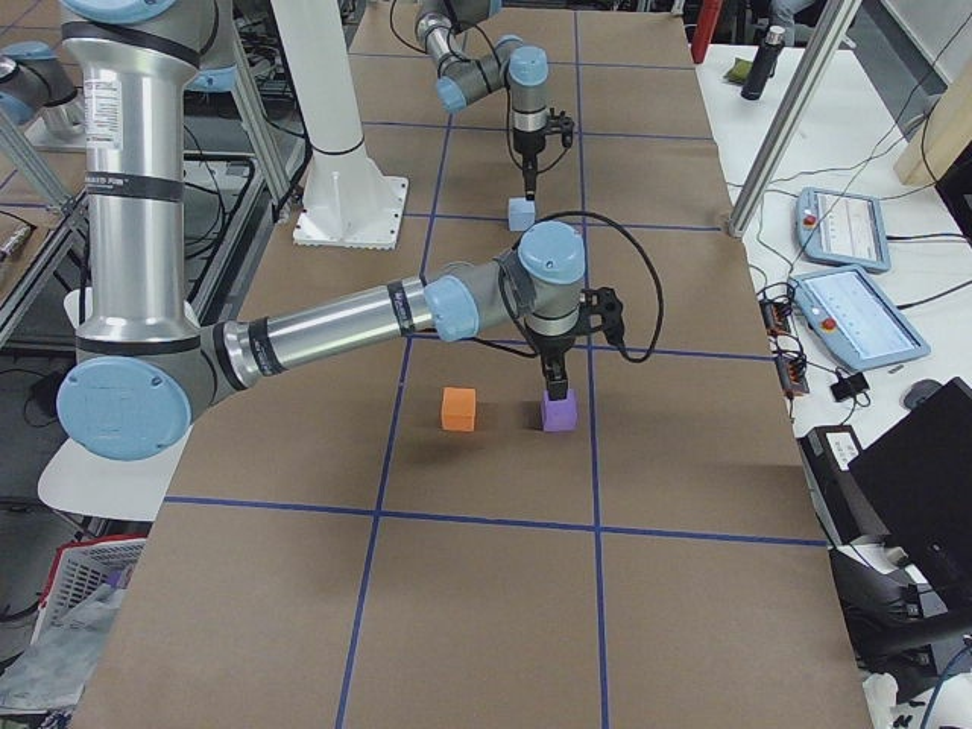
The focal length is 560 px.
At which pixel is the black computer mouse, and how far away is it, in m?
(918, 391), 1.269 m
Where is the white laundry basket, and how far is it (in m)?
(78, 568), 1.619 m
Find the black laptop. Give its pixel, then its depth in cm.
(918, 479), 86.7 cm
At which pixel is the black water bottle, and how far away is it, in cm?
(760, 72), 192.8 cm
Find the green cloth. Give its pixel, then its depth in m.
(741, 67), 2.033 m
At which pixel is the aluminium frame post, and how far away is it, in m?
(833, 28), 1.019 m
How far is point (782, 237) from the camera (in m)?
1.579
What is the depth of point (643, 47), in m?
1.983
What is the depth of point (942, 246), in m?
1.565
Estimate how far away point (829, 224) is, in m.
1.573
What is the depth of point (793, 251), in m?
1.536
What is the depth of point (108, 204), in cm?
54.7
